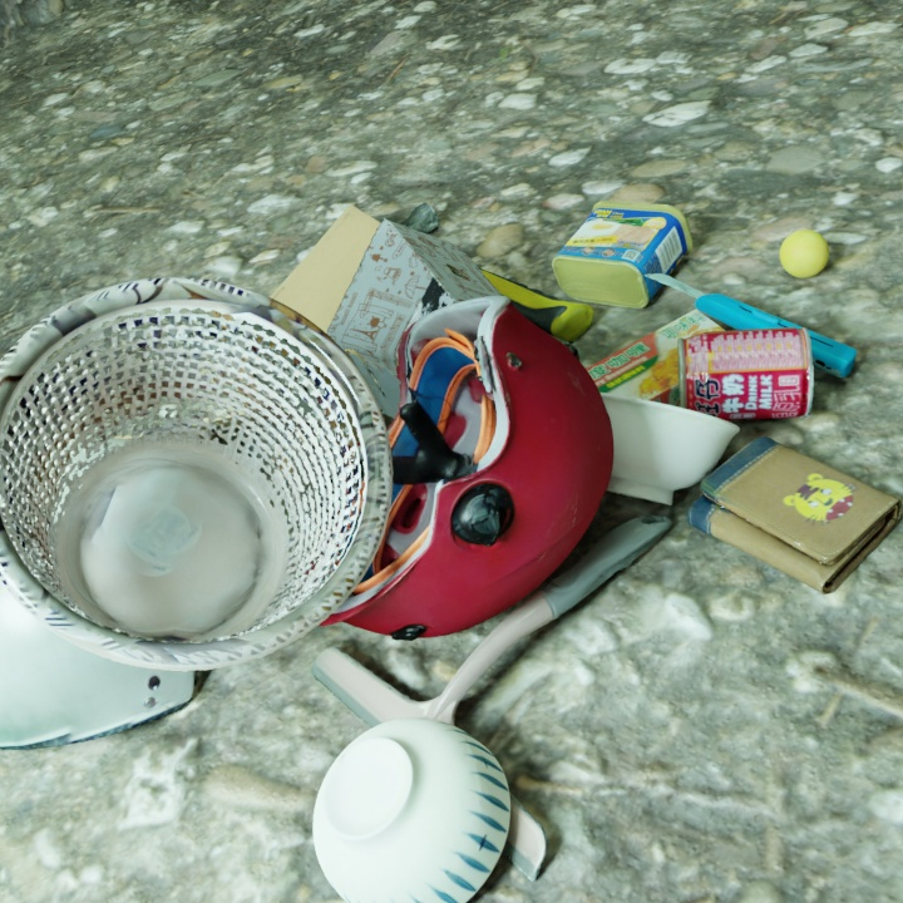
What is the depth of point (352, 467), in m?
0.962
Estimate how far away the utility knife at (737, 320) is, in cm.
92.2
